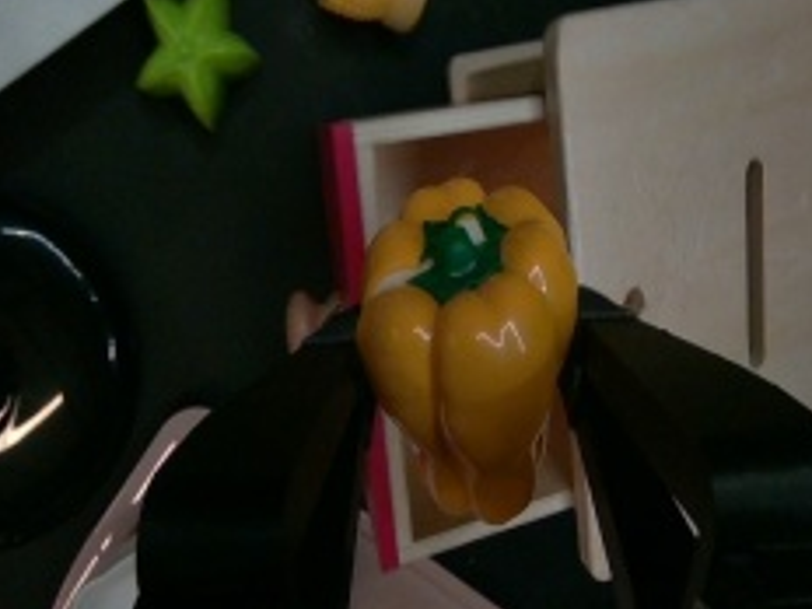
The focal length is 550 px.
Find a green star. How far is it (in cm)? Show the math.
Location: (197, 57)
Endpoints: (158, 48), (255, 55)
Size in the image = √((255 − 158)² + (55 − 48)²) = 97 px
Real size ≈ 3.7 cm
Depth = focal length × real size / size in the image = 550 × 3.7 / 97 = 21.0 cm
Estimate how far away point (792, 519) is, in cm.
7.1
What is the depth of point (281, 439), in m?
0.08
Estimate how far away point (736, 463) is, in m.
0.07
